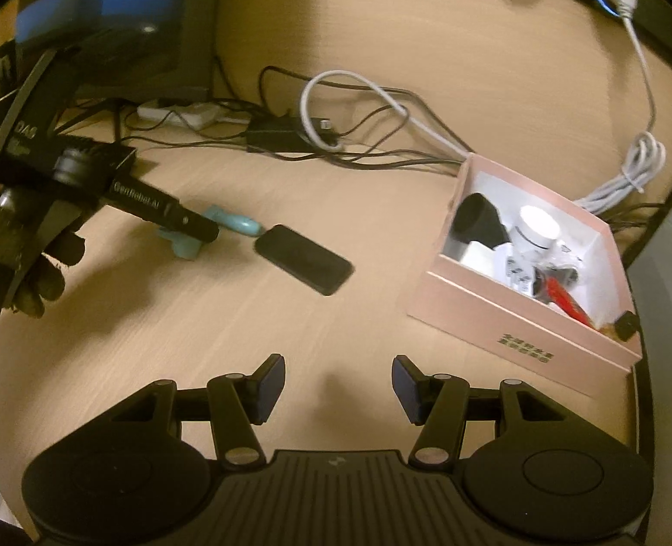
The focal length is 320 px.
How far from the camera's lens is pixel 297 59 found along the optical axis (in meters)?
0.375

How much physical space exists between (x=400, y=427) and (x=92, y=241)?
33.8 centimetres

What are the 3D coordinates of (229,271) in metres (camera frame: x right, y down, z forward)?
(-0.089, -0.002, 0.261)

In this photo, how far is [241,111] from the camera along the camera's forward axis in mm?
446

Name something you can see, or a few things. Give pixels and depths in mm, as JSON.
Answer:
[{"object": "black adapter", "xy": [273, 134], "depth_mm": 379}, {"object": "wooden desk", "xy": [202, 339], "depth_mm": 217}, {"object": "box", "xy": [518, 321], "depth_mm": 195}]

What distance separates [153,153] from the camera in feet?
1.272

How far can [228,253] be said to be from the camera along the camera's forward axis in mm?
273

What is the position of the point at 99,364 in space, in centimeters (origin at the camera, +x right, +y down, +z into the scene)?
(-17.9, 6.7, 18.8)

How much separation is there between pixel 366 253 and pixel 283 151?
19.9 centimetres

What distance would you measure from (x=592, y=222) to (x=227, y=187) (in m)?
0.425

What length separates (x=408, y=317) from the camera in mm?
247

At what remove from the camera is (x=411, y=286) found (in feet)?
0.884

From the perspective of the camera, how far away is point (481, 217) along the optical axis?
0.914 feet

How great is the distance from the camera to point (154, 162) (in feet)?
1.221

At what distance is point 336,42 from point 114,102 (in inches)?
17.03

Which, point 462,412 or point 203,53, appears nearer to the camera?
point 462,412

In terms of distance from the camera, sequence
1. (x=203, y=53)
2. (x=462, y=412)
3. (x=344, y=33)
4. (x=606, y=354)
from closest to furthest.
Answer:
(x=462, y=412) < (x=606, y=354) < (x=203, y=53) < (x=344, y=33)

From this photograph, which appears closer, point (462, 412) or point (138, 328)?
point (462, 412)
